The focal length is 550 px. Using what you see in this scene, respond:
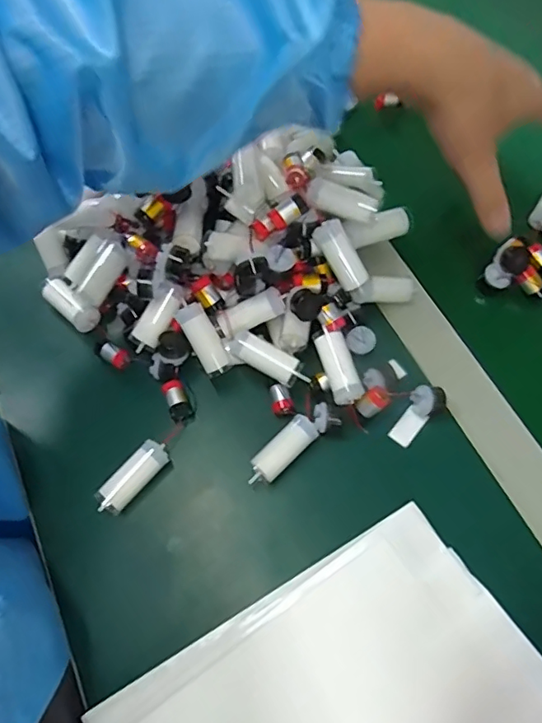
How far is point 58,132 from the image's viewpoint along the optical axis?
27.0 cm

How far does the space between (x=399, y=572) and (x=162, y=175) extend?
0.283 metres

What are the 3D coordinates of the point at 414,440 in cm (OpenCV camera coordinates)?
(10.2, 5.6, 38.6)

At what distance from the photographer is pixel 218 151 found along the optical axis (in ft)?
1.034

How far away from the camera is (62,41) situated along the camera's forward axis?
237mm

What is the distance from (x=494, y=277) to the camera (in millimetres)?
433

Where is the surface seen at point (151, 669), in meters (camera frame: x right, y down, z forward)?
(-0.072, 0.185, 0.327)

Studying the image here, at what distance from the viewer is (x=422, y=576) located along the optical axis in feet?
1.116

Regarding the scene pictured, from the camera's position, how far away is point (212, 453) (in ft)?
1.271

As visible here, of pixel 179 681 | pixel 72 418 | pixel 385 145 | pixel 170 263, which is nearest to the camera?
pixel 179 681

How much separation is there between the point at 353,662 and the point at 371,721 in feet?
0.103

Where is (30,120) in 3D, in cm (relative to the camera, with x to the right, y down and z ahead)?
(-11.5, -11.5, 26.2)

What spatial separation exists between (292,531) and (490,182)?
10.54 inches

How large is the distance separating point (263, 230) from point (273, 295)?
0.046 metres

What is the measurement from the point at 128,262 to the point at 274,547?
232mm

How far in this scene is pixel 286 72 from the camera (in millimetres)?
266

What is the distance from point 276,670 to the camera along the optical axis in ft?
1.081

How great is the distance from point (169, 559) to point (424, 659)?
0.168 metres

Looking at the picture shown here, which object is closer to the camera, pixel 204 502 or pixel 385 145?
pixel 204 502

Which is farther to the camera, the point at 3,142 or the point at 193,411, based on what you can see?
the point at 193,411

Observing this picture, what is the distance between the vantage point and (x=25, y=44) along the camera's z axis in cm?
24.3

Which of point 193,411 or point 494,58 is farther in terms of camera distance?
point 193,411

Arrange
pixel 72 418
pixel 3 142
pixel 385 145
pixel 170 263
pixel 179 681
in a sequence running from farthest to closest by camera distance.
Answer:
pixel 385 145 → pixel 72 418 → pixel 170 263 → pixel 179 681 → pixel 3 142
